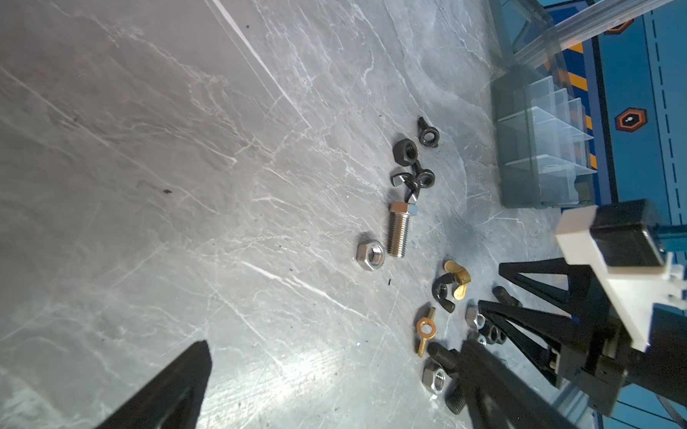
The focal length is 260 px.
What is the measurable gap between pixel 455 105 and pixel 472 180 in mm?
97

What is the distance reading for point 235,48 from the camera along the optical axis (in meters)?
0.18

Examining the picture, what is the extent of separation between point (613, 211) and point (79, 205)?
31.9 centimetres

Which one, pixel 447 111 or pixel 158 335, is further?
pixel 447 111

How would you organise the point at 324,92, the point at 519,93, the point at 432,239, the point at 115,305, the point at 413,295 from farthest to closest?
the point at 519,93 → the point at 432,239 → the point at 413,295 → the point at 324,92 → the point at 115,305

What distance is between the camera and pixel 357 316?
0.23m

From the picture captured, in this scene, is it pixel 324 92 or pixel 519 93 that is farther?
pixel 519 93

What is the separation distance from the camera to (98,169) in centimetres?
13.7

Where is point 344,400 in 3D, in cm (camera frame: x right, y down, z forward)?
(0.0, 14.5, 22.1)

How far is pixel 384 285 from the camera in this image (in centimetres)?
25.6

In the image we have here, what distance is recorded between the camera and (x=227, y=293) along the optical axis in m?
0.17

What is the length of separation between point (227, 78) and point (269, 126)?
4.0cm

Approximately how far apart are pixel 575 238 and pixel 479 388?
148 mm

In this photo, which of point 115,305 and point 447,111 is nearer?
point 115,305

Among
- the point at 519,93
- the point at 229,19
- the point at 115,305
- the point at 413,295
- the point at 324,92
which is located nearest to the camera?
the point at 115,305

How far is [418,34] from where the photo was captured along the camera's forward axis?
1.029 feet

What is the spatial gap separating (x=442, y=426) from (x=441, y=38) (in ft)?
1.44

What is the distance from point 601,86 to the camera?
579 mm

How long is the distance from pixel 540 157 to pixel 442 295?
238 mm

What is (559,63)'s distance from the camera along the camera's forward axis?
1.866ft

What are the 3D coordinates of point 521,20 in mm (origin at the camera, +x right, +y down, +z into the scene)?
(342, -351, 503)

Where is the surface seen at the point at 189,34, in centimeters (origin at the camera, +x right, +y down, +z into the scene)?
(-10.2, -11.2, 16.6)

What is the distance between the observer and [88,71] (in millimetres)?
136
